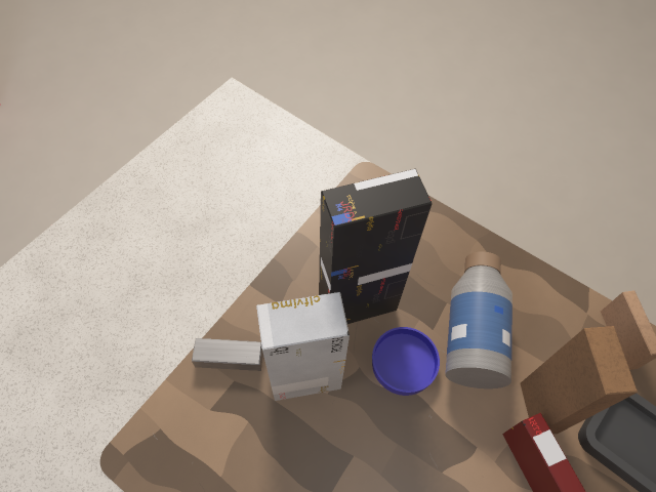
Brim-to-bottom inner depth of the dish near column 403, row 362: 1.0 cm
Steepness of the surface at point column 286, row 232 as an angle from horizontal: 1 degree
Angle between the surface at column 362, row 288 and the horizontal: 90 degrees
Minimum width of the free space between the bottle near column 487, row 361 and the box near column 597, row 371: 1.5 cm
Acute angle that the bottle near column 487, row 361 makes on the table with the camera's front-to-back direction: 8 degrees
